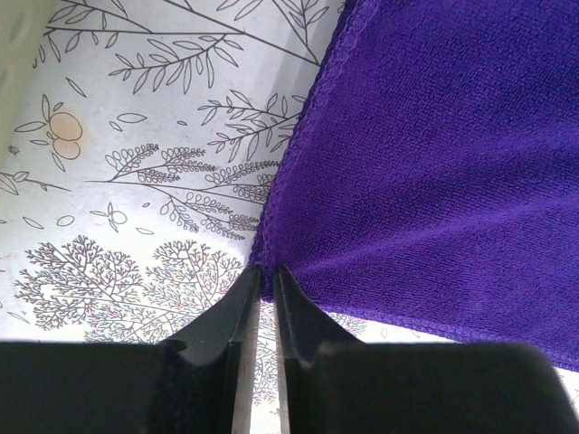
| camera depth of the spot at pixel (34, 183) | 13.2 cm |
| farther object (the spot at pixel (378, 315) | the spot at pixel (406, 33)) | the spot at pixel (378, 315) |
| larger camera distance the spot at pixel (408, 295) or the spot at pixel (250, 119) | the spot at pixel (408, 295) |
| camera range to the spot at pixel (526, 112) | 13.4 cm |
